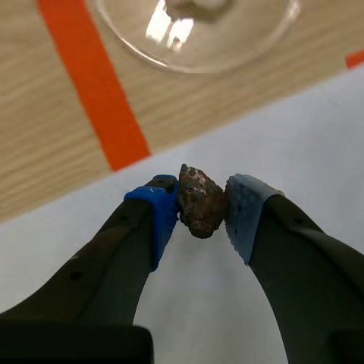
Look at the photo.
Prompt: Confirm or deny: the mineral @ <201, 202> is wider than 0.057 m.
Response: No.

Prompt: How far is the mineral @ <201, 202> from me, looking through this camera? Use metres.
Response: 0.14 m.

